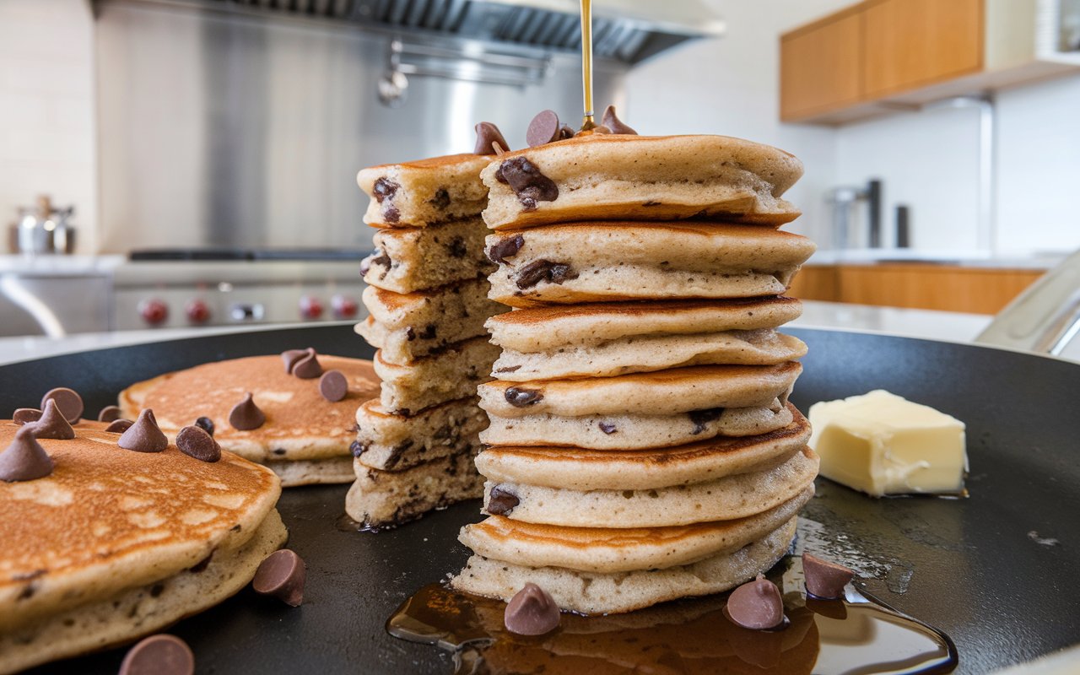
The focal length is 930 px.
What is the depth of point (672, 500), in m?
0.233
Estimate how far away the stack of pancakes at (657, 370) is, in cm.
23.1
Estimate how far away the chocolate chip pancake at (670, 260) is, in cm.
23.1
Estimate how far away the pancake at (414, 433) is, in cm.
30.0
